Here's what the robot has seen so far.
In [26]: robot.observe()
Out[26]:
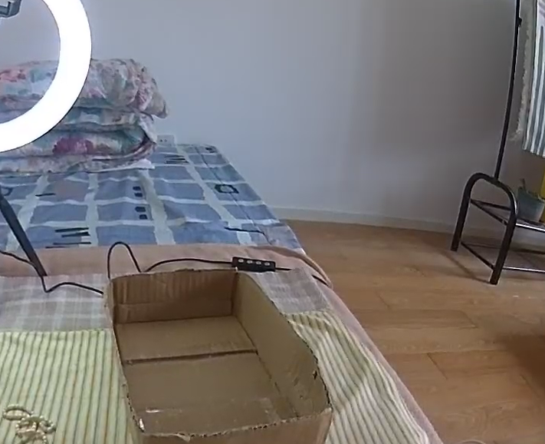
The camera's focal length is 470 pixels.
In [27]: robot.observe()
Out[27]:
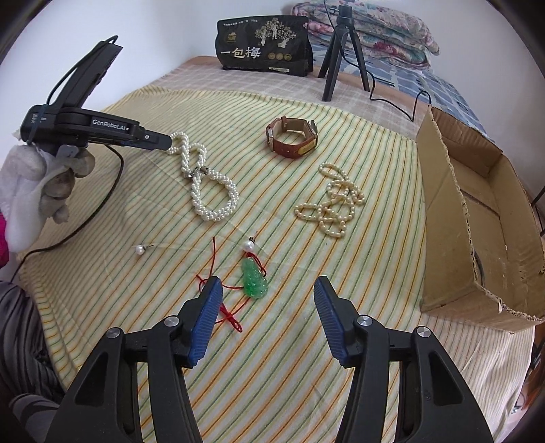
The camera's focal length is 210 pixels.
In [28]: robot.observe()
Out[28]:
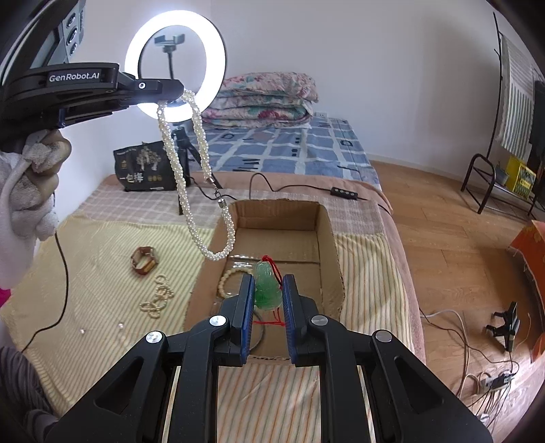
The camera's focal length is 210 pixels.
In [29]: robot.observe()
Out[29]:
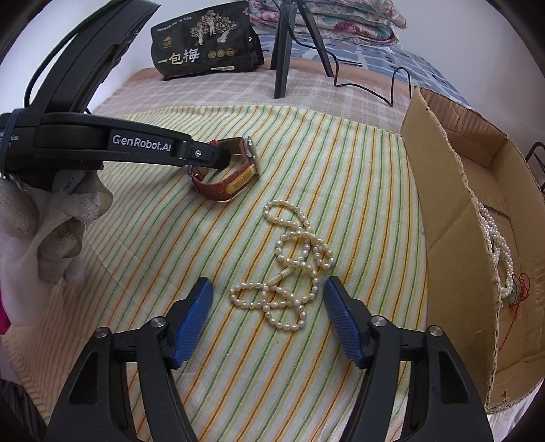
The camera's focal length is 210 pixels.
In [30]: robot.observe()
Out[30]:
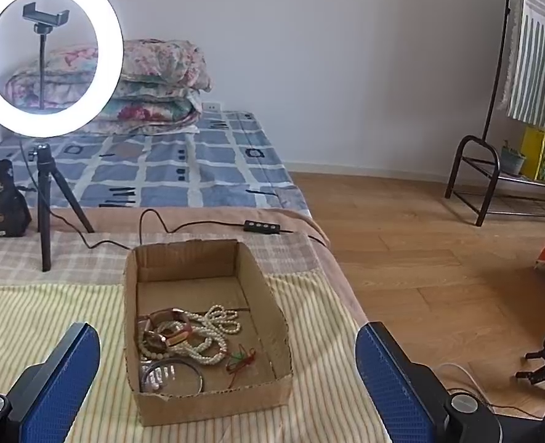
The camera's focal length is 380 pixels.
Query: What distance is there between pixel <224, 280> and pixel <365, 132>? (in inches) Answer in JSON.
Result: {"value_in": 61.8}
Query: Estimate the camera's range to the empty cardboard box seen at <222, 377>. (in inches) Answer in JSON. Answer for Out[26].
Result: {"value_in": 18.1}
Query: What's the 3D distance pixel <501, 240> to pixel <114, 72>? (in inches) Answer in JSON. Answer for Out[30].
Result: {"value_in": 67.7}
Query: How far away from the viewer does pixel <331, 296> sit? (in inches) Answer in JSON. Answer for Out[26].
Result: {"value_in": 28.0}
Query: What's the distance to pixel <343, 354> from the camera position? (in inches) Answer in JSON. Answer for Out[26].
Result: {"value_in": 21.2}
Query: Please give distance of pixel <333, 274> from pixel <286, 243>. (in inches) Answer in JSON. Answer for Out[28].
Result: {"value_in": 4.8}
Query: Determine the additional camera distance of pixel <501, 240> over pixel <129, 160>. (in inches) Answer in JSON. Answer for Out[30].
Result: {"value_in": 21.0}
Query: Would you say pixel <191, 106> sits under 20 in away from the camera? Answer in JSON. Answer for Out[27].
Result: {"value": true}
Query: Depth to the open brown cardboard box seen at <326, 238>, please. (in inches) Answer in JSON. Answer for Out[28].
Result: {"value_in": 12.3}
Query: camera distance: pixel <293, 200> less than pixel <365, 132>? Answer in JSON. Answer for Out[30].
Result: {"value": true}
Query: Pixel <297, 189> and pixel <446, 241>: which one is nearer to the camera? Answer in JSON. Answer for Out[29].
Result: {"value": "pixel <446, 241>"}
